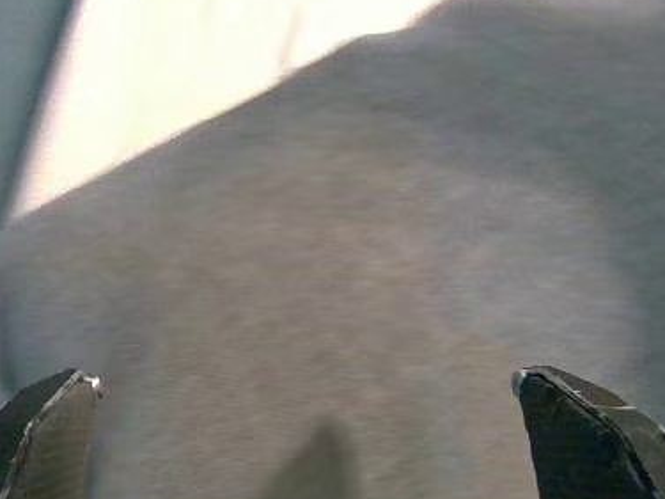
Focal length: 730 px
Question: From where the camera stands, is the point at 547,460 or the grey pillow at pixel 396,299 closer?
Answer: the point at 547,460

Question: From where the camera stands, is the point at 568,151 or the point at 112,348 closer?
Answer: the point at 112,348

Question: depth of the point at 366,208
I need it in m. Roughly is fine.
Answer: 0.17 m

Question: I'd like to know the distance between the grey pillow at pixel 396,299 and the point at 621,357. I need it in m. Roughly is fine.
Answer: 0.05 m

